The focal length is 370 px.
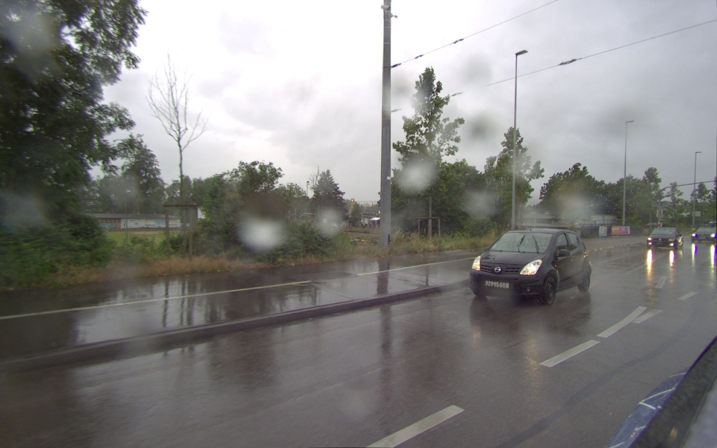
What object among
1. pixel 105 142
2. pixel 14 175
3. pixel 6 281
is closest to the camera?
pixel 6 281

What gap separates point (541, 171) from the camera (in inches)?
1049

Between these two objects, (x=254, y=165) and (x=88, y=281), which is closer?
(x=88, y=281)

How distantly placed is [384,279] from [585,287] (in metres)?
4.60

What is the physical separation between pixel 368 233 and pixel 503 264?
6.91m

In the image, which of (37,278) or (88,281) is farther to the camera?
(88,281)

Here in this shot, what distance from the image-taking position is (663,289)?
337 inches

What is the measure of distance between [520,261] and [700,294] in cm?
435

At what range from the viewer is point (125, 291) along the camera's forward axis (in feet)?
27.7

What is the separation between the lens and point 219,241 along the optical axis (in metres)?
10.9

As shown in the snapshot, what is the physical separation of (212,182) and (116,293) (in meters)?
3.81

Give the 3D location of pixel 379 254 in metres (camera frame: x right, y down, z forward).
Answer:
(0.96, 1.26, 14.03)

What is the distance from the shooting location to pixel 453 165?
58.0 ft

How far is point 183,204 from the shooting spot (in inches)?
381

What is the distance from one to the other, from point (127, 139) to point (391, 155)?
9487 mm

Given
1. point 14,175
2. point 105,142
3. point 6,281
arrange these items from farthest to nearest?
point 105,142 > point 14,175 > point 6,281

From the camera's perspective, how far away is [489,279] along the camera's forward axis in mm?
7460

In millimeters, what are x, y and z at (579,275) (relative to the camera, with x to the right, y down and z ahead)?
(4756, 1139, 7819)

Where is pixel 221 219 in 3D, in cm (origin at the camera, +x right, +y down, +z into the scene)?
(-392, -1, 1099)

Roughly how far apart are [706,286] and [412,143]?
1178cm

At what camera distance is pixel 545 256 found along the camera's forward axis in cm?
715

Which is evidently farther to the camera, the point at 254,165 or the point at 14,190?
the point at 254,165

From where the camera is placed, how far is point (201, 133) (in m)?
10.2
